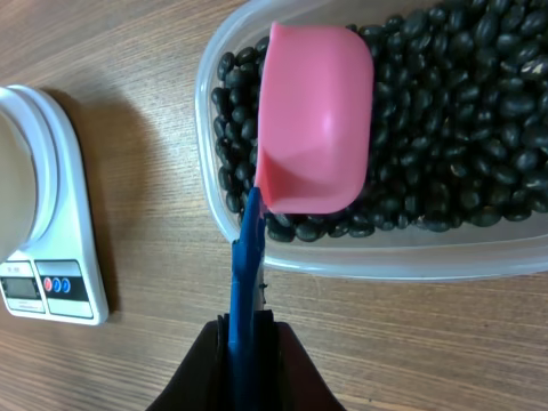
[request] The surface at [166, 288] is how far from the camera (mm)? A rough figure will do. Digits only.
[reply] 291
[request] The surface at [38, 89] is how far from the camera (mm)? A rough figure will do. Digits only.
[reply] 309
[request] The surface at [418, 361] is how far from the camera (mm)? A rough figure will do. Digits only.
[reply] 213
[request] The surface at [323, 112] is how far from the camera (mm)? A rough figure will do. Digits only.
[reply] 129
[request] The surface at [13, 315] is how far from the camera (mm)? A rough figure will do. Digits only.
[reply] 400
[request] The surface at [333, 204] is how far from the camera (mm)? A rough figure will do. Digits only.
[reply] 139
